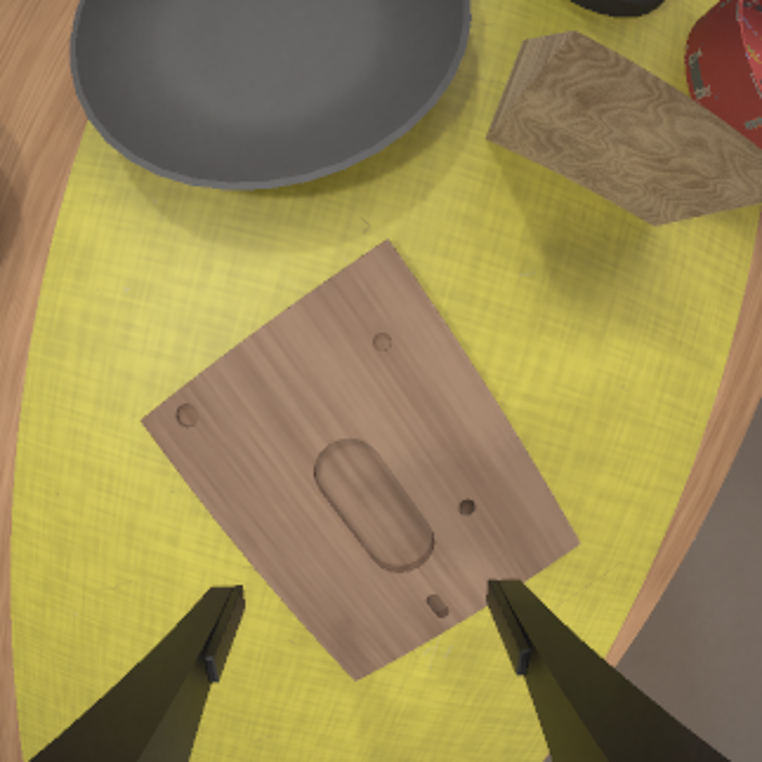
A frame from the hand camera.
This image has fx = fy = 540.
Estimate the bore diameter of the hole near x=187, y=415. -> 10 mm
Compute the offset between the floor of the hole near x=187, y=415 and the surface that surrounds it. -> 4 mm
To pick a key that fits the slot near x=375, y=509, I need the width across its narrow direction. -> 30 mm
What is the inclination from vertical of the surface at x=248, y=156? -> 51 degrees
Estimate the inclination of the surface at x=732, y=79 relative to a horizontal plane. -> 89 degrees
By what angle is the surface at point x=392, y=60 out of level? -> 31 degrees
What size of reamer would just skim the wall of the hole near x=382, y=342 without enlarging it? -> 8 mm
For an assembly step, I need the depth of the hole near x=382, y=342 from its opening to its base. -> 4 mm
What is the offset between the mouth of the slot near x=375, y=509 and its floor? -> 8 mm
